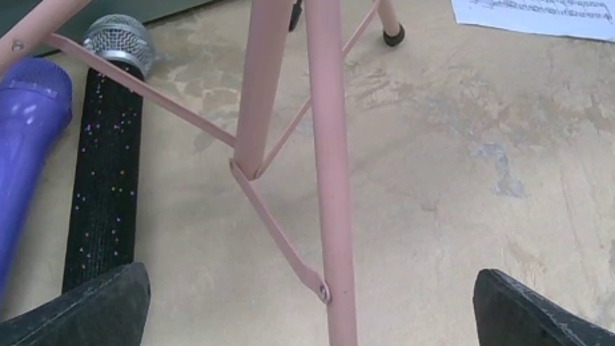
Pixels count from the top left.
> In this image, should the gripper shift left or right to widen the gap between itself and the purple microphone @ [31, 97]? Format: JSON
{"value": "right"}
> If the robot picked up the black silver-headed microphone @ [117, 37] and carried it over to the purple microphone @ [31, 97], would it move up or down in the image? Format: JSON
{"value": "down"}
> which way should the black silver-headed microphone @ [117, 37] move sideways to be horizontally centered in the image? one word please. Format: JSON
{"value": "right"}
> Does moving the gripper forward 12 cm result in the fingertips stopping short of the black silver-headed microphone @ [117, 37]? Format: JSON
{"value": true}
